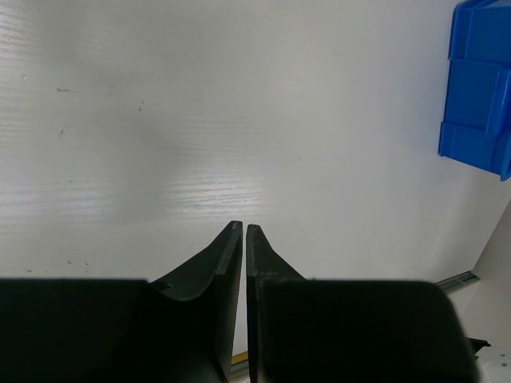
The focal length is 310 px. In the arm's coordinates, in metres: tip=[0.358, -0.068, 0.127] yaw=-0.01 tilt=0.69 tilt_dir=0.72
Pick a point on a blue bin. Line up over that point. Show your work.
Blue bin: at (476, 125)
Where the gripper would land: (169, 160)
Gap right in the picture ≈ 0.350 m
Gap up in the picture ≈ -0.005 m (measured parallel to the ground, though from here the point appears above the landing spot)
Picture right, in the arm's axes = (cos(yaw), sin(yaw)) = (cos(-0.01), sin(-0.01)) = (1.000, -0.010)
Picture up, in the arm's axes = (-sin(yaw), cos(yaw)) = (0.010, 1.000)
Move = gap right × picture right + gap up × picture up = 0.350 × (1.000, -0.010) + (-0.005) × (0.010, 1.000) = (0.350, -0.009) m
Target = tip + move = (0.358, -0.068) + (0.350, -0.009) = (0.708, -0.077) m
Distance to move = √(0.350² + (-0.009)²) = 0.350 m
Lined up before moving (within 0.02 m)? 0.350 ≥ 0.02, so no
